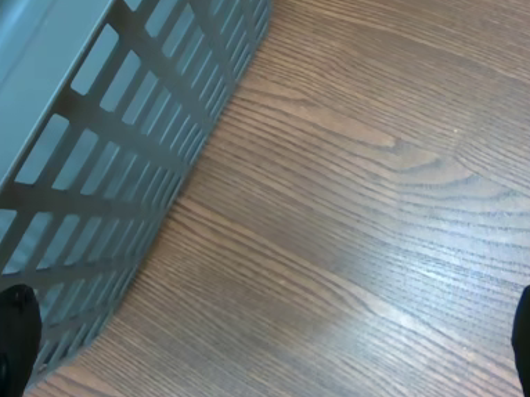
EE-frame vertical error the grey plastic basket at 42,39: up 4 cm
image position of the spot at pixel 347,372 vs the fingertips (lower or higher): lower
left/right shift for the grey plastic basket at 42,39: left 7 cm
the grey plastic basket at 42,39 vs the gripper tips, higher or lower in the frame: higher
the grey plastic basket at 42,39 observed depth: 13 cm
